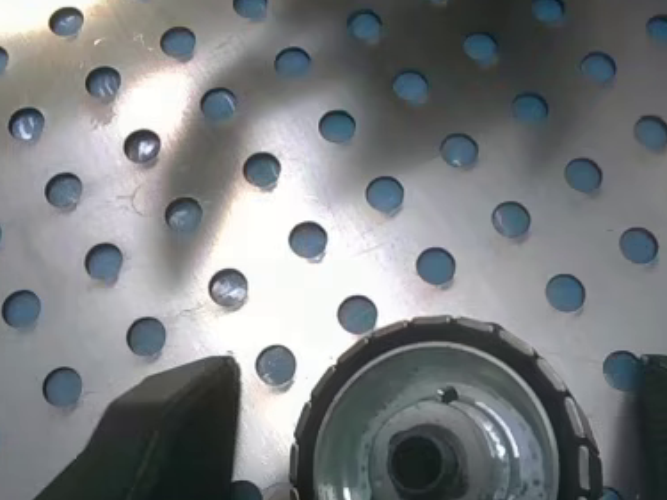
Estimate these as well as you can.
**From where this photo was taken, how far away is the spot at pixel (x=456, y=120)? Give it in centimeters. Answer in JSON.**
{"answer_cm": 11.9}

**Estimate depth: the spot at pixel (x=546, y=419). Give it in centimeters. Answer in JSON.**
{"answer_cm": 7.9}

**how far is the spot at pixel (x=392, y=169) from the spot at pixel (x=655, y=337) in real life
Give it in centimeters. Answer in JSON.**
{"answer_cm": 5.0}

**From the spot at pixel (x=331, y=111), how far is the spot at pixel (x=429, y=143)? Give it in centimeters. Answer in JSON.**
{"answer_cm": 1.8}

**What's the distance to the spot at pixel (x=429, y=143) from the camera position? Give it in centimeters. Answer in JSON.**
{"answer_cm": 11.8}

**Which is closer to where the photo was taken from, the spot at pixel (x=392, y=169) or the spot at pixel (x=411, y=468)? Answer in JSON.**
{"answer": "spot at pixel (x=411, y=468)"}

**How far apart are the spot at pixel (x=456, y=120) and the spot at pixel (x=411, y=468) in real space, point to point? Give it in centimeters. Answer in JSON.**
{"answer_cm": 6.3}

